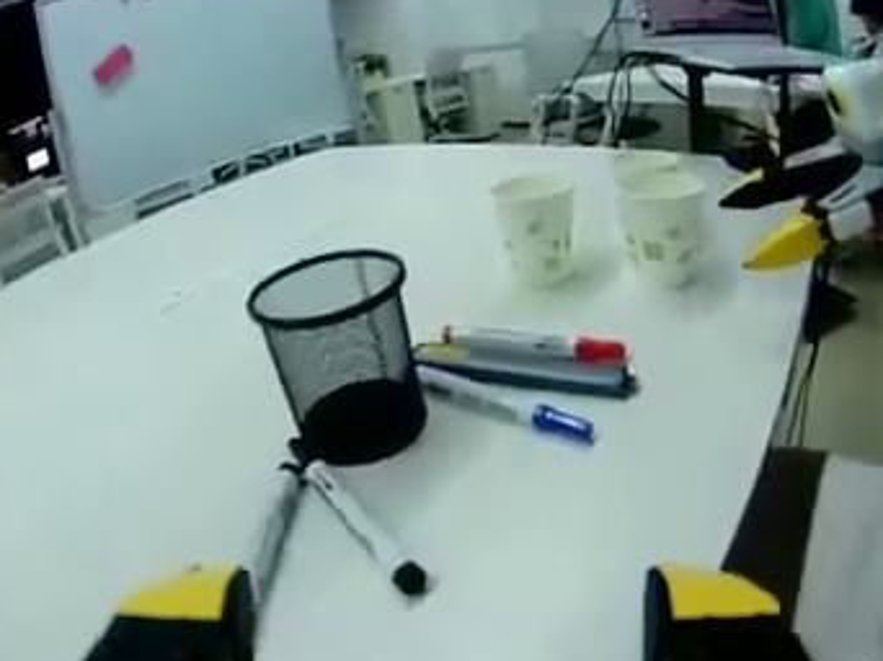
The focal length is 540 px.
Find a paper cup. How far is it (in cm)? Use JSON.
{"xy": [535, 205], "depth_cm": 42.2}
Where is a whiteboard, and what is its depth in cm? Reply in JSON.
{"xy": [189, 68], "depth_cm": 122.9}
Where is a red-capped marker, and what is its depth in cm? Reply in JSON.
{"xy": [476, 339], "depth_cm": 38.2}
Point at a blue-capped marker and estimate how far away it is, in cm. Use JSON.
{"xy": [442, 386], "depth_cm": 34.2}
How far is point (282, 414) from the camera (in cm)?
35.4
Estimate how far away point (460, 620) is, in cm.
20.2
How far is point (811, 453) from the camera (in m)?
0.39
